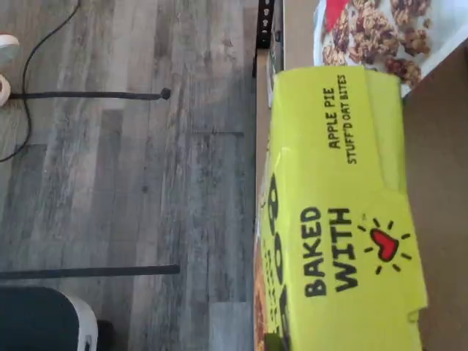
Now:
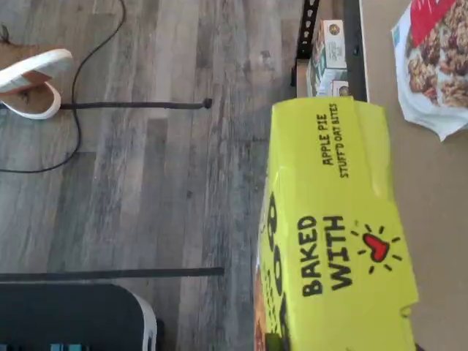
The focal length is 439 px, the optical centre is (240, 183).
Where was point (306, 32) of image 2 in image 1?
[265, 21]
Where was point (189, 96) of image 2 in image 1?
[147, 87]
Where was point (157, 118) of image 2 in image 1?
[112, 109]
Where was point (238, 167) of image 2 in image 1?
[196, 160]
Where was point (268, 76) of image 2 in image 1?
[230, 66]
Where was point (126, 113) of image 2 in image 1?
[80, 104]
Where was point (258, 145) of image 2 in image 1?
[217, 138]
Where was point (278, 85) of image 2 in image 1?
[239, 77]
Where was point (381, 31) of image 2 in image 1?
[303, 14]
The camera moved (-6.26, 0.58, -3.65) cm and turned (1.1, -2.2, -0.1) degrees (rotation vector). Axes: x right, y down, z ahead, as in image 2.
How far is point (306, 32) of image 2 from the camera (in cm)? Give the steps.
In image 1: (265, 21)
Lens distortion: small
Corrected for the turn = (265, 21) rotated by (-1.1, 2.2, 0.1) degrees = (282, 30)
Disparity in x = 282 - 306 = -24 px
Pixels from centre = 282 - 240 = 42 px
Depth = (focal length * move right - pixels from centre * move ahead) / disparity = (439 * (-6.26) - 42 * (-3.65)) / (-24) = (-2748.14 - (-153.3)) / (-24) = -2594.84 / (-24) = 108.1 cm
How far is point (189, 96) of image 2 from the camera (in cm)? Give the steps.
In image 1: (147, 87)
Lens distortion: small
Corrected for the turn = (147, 87) rotated by (-1.1, 2.2, 0.1) degrees = (165, 96)
Disparity in x = 165 - 189 = -24 px
Pixels from centre = 165 - 240 = -75 px
Depth = (focal length * move right - pixels from centre * move ahead) / disparity = (439 * (-6.26) - (-75) * (-3.65)) / (-24) = (-2748.14 - 273.75) / (-24) = -3021.89 / (-24) = 125.9 cm
